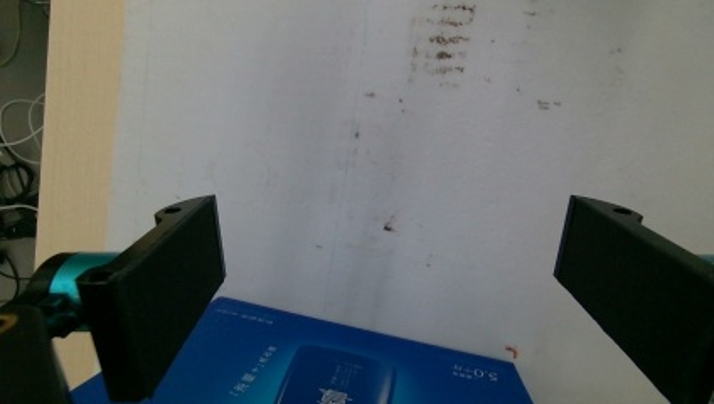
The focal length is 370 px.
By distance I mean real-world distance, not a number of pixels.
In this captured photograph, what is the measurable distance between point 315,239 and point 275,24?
173 mm

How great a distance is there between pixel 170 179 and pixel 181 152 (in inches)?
0.98

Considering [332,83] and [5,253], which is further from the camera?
[5,253]

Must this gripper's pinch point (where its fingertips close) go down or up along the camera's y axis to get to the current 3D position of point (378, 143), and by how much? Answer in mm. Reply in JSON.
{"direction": "up", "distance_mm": 52}

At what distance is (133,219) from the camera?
319 mm

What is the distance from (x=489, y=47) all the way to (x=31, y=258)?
1.417 meters

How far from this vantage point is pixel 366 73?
0.912 ft

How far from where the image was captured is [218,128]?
11.77 inches

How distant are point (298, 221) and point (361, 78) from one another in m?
0.122

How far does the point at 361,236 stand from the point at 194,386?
0.149m

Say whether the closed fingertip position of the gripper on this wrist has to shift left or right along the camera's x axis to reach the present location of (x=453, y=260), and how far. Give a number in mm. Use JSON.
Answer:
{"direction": "right", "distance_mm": 65}

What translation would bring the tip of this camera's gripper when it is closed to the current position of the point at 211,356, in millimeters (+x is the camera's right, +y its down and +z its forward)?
(-100, 89, 113)

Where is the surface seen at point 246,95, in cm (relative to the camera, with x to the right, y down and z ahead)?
(-8.9, -8.6, 29.3)

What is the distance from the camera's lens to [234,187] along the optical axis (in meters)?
0.302

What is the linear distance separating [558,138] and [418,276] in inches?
5.70

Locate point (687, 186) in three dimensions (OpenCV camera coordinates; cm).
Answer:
(23.2, -1.1, 25.5)

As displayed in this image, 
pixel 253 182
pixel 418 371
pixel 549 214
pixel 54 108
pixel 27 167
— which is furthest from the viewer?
pixel 27 167

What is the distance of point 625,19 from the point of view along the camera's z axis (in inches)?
9.86

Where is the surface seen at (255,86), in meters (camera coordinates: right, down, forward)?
(-0.081, -0.092, 0.291)

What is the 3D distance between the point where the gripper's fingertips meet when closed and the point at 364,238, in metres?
0.178

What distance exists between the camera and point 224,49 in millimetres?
292

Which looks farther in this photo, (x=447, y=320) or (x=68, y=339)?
(x=68, y=339)

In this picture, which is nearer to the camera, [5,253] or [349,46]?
[349,46]

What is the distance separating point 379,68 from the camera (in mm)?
276

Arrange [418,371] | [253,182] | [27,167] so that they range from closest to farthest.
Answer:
[418,371]
[253,182]
[27,167]

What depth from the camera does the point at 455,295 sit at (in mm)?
284

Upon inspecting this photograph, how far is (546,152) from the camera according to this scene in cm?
26.5
